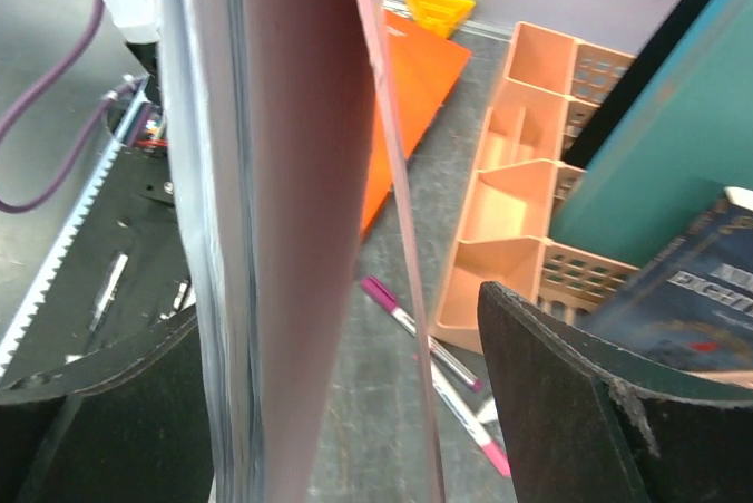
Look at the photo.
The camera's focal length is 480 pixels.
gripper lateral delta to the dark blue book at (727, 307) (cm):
right by 25.4
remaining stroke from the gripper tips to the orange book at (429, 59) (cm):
39.9
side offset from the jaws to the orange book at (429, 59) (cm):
right by 7.0
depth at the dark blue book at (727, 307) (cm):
33.3
